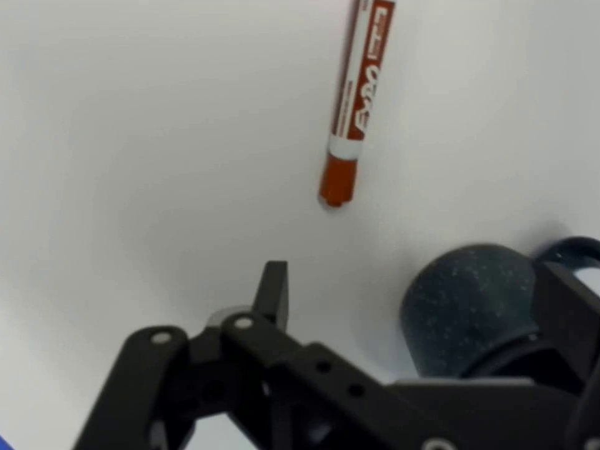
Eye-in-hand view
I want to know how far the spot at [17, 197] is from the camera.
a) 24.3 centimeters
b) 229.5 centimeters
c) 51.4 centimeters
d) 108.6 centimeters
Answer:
a
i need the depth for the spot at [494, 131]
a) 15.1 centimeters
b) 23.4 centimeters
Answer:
b
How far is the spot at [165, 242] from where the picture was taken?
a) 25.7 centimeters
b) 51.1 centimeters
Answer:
a
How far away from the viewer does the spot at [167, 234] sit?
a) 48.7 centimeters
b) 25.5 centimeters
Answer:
b
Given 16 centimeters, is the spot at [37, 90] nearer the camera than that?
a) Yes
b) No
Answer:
b
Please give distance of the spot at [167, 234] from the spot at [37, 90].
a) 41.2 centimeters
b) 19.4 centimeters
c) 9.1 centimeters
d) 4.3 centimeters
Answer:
c
